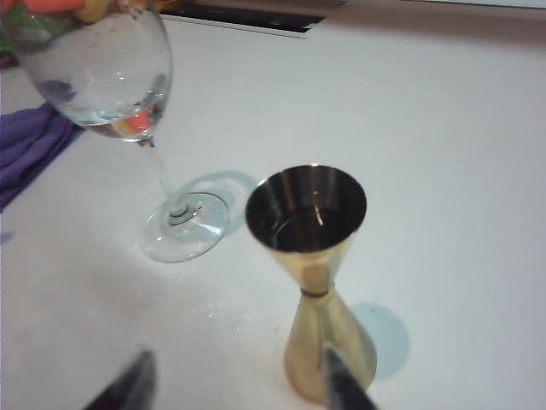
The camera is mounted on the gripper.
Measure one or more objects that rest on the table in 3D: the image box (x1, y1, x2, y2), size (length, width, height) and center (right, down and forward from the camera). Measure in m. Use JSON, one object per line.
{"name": "gold metal jigger", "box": [246, 164, 377, 404], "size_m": [0.048, 0.041, 0.124], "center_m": [0.021, 0.045, 0.181]}

